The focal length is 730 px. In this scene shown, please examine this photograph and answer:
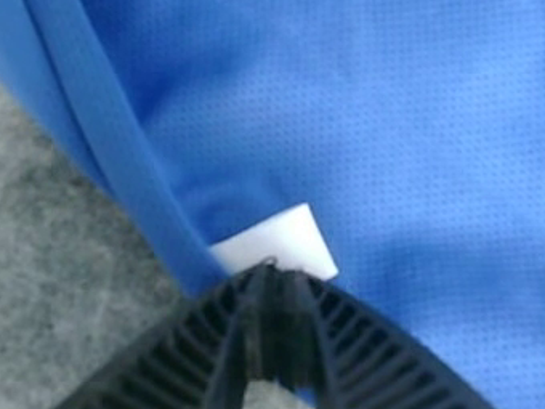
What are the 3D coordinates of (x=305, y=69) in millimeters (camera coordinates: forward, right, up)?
(134, 6, 25)

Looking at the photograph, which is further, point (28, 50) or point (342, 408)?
point (28, 50)

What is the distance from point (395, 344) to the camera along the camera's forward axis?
0.340 ft

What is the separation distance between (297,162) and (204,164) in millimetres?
17

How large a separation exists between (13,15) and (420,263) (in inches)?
3.41

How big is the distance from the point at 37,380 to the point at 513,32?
114mm

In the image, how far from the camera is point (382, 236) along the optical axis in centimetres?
13.9

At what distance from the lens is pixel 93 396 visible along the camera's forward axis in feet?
0.312

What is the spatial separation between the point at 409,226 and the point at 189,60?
53 mm

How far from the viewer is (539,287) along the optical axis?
5.49 inches

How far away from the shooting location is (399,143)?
0.141 metres

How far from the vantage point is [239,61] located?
0.435ft

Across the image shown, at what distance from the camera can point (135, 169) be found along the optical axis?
13.0 centimetres

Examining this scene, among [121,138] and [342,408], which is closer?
[342,408]

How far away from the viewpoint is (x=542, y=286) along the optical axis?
14.0 centimetres

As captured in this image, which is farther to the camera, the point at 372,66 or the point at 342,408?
the point at 372,66

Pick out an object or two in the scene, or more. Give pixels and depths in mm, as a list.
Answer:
- small white label (276, 244): 131 mm

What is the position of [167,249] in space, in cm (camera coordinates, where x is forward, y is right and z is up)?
(13.2, -1.8, -0.8)
